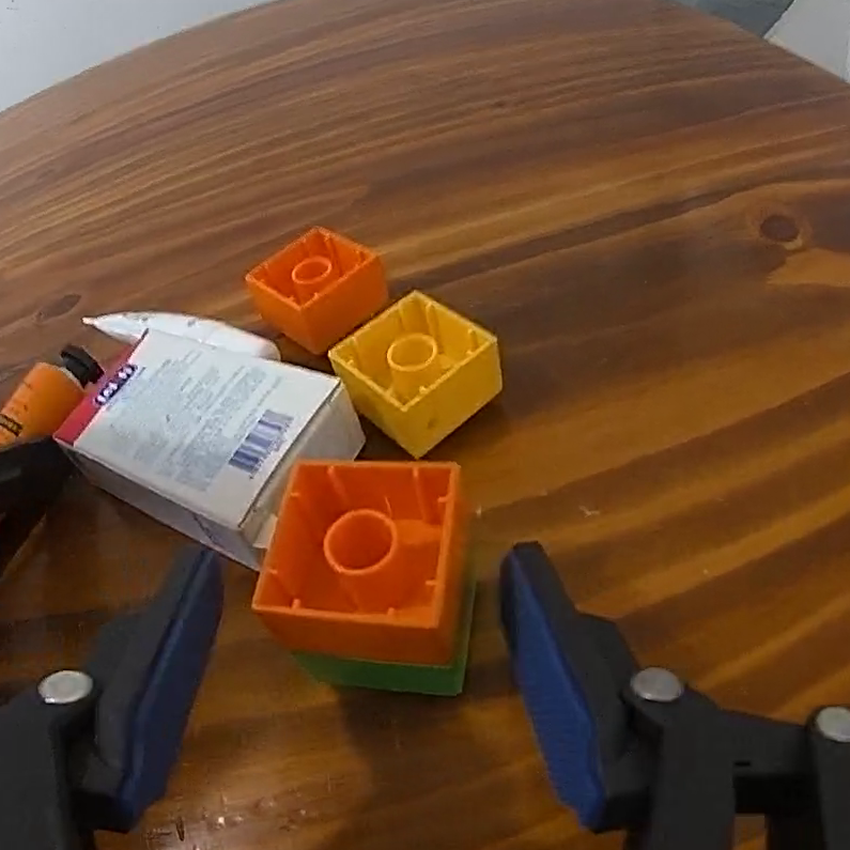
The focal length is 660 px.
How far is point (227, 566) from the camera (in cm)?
16.2
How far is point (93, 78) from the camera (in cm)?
59.2
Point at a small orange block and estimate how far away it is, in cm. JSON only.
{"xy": [361, 575], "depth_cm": 10.5}
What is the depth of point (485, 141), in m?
0.28
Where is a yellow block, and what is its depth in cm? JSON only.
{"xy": [421, 368], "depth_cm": 16.2}
